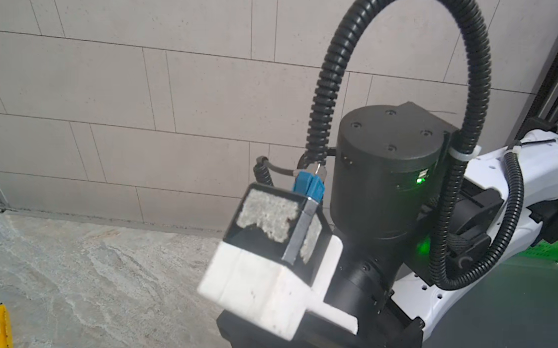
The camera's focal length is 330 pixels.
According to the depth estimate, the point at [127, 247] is 24.3 in from the camera.
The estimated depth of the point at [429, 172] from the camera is 7.1 in.
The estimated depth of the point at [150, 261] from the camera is 23.4 in.
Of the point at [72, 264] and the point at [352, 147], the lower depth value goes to the point at [352, 147].
